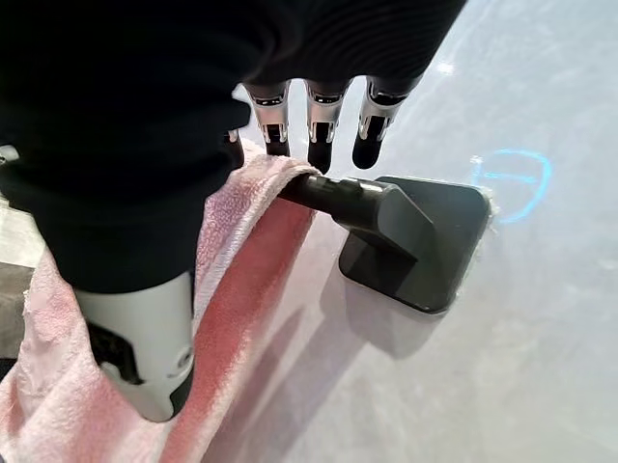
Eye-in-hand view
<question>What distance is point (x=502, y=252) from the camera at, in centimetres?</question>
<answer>approx. 17.6 cm</answer>
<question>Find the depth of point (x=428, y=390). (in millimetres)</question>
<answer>approx. 177 mm</answer>
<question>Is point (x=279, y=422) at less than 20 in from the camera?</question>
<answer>yes</answer>
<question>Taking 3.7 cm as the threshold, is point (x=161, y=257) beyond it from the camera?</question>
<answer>yes</answer>
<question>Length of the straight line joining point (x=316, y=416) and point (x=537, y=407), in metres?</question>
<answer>approx. 0.128 m</answer>
